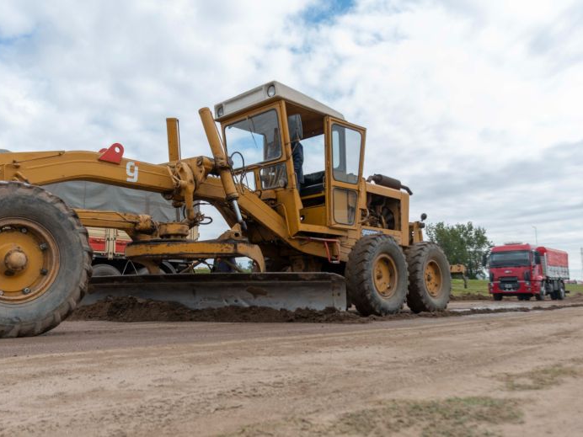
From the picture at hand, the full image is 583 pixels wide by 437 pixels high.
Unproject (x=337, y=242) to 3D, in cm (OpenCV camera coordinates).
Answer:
(70, 37, 805)

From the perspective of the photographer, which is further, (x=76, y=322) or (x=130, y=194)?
(x=130, y=194)

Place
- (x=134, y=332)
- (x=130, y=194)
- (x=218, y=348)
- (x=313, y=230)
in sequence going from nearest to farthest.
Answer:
(x=218, y=348)
(x=134, y=332)
(x=313, y=230)
(x=130, y=194)

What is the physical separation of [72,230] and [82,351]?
154 centimetres

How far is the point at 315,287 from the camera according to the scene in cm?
676

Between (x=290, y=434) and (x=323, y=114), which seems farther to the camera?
(x=323, y=114)

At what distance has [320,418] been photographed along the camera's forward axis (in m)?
2.04

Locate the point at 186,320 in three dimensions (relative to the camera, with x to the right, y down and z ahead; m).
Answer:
(-1.30, 1.27, 6.61)

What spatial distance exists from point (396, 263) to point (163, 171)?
148 inches

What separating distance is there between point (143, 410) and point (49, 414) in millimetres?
352

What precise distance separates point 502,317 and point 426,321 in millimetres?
1348

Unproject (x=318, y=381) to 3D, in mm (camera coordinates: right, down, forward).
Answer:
(138, 824, 2673)

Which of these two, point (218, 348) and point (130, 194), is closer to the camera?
point (218, 348)

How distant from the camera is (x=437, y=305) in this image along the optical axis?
30.2 ft

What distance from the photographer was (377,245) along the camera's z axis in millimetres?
7672

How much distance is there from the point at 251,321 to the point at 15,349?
10.3 feet

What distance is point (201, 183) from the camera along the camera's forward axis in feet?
22.8

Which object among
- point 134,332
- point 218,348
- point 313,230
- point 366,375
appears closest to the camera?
point 366,375

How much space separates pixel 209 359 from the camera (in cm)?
328

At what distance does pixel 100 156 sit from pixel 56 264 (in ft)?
5.15

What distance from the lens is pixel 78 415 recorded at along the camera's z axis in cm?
204

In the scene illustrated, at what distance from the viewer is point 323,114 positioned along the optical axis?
812 cm

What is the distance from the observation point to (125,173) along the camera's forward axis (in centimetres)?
613
